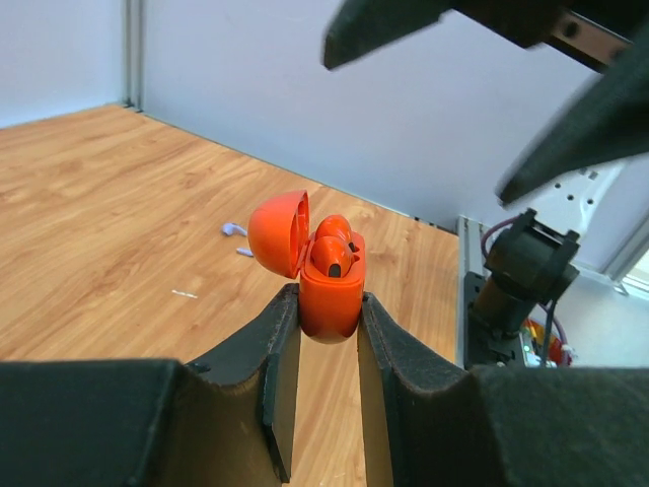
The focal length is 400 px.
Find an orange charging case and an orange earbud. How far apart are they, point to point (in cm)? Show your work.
Orange charging case: pixel (280, 238), depth ≈ 11.5 cm
Orange earbud: pixel (332, 258), depth ≈ 11.8 cm
Offset across the image ≈ 1.6 cm
Depth offset = 11.8 - 11.5 = 0.3 cm
Distance = √(offset across the image² + depth offset²) = √(1.6² + 0.3²) = 1.6 cm
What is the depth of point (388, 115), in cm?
72.9
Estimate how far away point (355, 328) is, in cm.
12.5
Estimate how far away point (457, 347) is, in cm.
45.8
